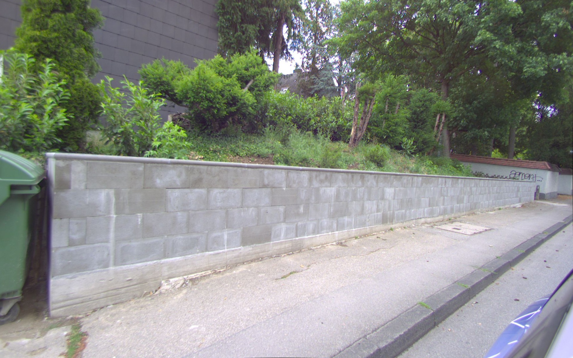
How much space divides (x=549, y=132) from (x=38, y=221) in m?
26.2

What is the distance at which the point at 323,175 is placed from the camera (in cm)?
490

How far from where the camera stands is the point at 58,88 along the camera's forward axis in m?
4.15

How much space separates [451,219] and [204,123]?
7023 millimetres

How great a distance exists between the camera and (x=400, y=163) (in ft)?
32.6

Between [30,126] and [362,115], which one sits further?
[362,115]

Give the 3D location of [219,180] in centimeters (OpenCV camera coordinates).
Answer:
(-78, 6, 365)

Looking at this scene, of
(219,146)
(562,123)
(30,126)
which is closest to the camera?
(30,126)

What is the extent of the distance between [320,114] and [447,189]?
459 cm

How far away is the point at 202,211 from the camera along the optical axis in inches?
138

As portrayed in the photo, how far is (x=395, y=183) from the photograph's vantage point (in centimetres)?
643

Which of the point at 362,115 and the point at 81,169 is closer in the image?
the point at 81,169

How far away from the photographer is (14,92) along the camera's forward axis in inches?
144

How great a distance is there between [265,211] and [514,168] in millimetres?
21178

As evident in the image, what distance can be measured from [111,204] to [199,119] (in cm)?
381

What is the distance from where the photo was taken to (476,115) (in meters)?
15.8

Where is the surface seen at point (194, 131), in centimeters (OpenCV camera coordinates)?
(-213, -102, 716)

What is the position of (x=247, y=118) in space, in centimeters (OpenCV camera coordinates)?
(-94, -146, 796)

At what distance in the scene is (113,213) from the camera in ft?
9.60

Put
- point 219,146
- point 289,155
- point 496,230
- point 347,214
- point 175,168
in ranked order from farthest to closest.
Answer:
point 496,230
point 289,155
point 219,146
point 347,214
point 175,168

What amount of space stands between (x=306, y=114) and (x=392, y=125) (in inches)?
140

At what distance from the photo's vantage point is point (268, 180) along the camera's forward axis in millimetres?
4145

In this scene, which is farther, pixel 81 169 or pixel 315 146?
pixel 315 146
